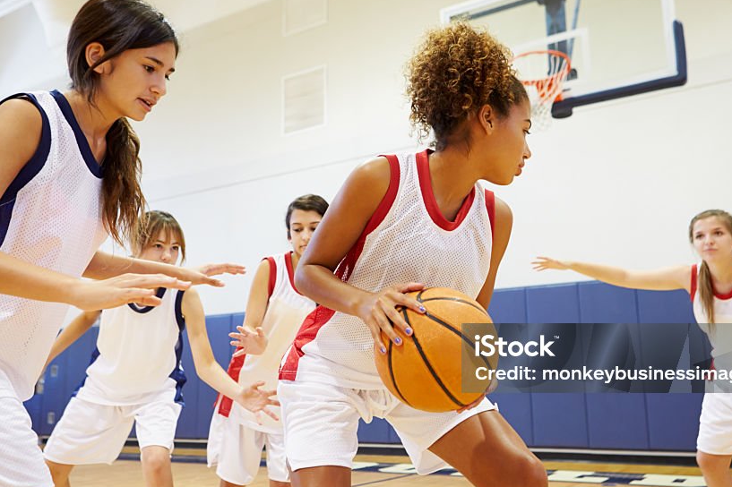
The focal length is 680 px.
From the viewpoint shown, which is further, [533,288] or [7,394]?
[533,288]

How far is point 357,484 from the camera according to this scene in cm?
528

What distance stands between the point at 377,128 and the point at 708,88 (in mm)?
3384

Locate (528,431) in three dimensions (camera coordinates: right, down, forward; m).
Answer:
(1.49, 1.73, 6.17)

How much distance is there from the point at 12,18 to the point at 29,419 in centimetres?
1162

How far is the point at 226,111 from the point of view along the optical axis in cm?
906

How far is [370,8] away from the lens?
318 inches

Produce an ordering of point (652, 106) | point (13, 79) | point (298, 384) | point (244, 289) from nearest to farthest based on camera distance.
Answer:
point (298, 384) < point (652, 106) < point (244, 289) < point (13, 79)

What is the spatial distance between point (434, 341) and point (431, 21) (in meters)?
6.69

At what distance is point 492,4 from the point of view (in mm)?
5855

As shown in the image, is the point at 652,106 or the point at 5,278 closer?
the point at 5,278

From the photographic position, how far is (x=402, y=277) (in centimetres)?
170

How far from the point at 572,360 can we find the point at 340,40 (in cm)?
466

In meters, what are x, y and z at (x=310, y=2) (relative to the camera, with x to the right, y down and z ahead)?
(-0.69, -3.02, 8.53)

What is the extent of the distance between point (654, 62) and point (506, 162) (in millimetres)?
4125

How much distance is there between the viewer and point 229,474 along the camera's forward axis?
9.19ft

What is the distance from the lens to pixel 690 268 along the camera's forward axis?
3.42 metres

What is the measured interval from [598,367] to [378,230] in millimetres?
4938

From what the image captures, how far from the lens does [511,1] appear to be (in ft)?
19.0

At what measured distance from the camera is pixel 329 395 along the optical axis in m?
1.61

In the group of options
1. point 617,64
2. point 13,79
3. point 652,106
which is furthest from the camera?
point 13,79

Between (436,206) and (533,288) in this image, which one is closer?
(436,206)

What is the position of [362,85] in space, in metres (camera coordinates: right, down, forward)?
(-0.04, -1.86, 7.98)
